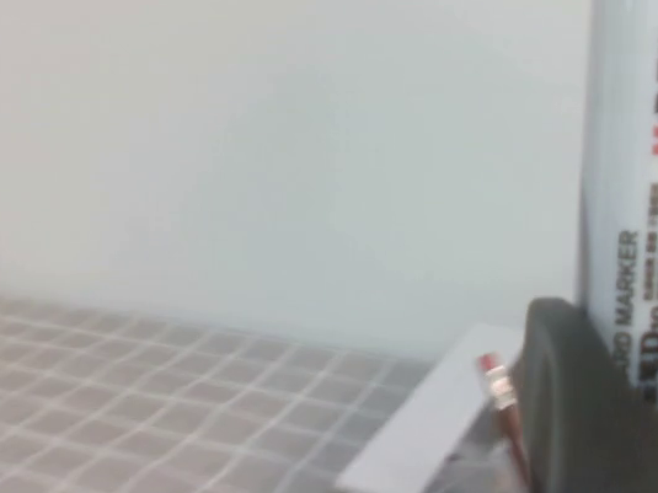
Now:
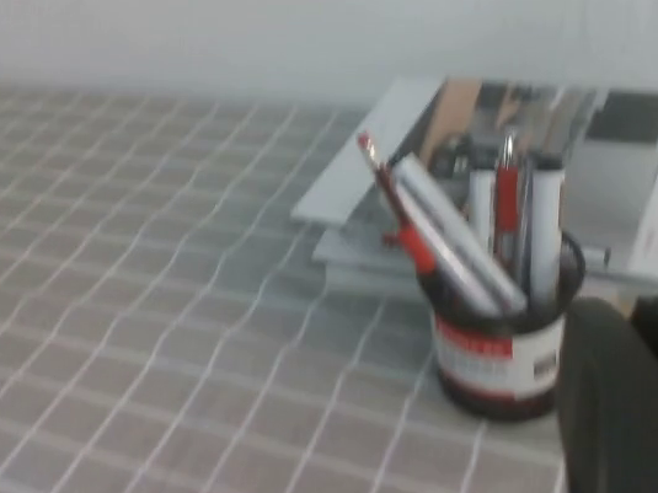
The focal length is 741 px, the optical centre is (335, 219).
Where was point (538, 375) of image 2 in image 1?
out of view
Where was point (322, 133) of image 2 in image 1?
[372, 386]
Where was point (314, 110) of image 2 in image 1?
[362, 358]
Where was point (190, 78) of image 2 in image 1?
[222, 308]
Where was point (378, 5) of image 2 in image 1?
[453, 242]
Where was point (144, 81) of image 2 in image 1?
[170, 308]
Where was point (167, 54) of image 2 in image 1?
[202, 279]
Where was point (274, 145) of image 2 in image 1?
[312, 394]
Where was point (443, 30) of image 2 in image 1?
[529, 277]
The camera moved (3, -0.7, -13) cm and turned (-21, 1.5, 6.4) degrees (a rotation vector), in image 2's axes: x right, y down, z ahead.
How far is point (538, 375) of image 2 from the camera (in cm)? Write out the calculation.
Same point in image 1: out of view, so can't triangulate
Estimated depth ~ 42.5 cm
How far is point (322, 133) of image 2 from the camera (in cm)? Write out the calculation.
Same point in image 1: (372, 386)
Lens distortion: small
Corrected for the turn = (372, 386) rotated by (21, -1.5, -6.4) degrees = (355, 107)
Disparity in x = 355 - 322 = 33 px
Pixels from centre = 355 - 335 = 20 px
Depth = (focal length * move right - pixels from centre * move ahead) / disparity = (741 * 3 - 20 * (-13)) / 33 = (2223 - (-260)) / 33 = 2483 / 33 = 75.2 cm
